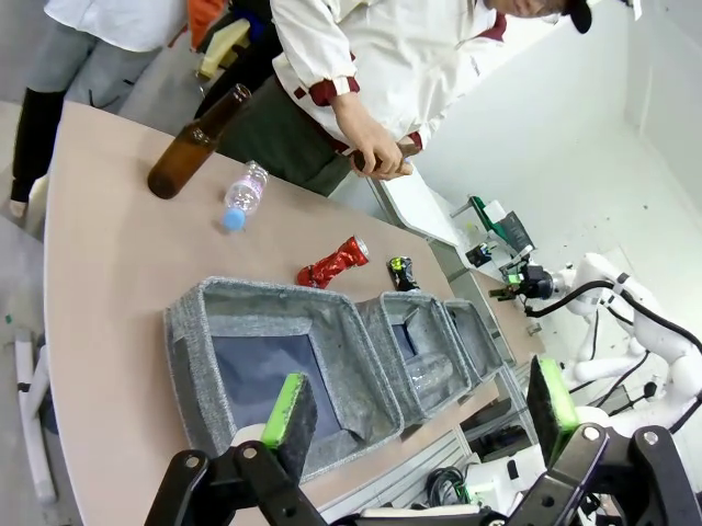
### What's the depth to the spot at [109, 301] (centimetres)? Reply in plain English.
Measured from the camera, the spot at [109, 301] is 37.1 cm away.

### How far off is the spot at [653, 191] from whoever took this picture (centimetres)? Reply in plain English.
Measured from the camera, the spot at [653, 191] is 232.3 cm away.

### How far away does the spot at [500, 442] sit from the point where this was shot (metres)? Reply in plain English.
Looking through the camera, the spot at [500, 442] is about 2.009 m away.

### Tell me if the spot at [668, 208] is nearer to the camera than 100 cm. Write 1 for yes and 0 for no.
0

